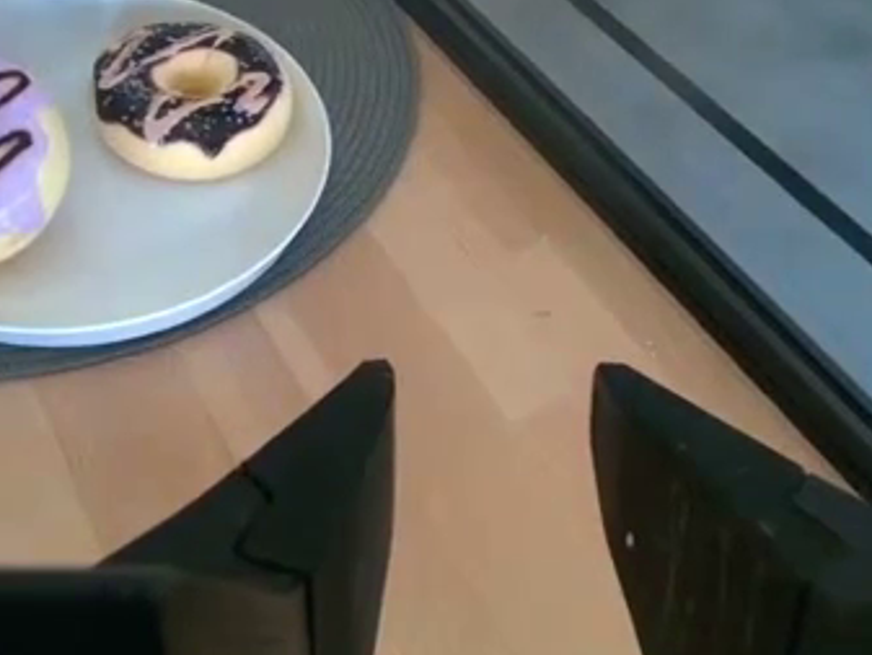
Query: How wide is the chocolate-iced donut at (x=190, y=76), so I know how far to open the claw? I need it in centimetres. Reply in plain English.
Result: It's about 7.6 cm across.
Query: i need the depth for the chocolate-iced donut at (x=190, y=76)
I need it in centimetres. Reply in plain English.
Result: It's about 34.8 cm away.
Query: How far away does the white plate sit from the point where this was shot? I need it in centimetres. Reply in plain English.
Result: 31.5 cm from the camera.
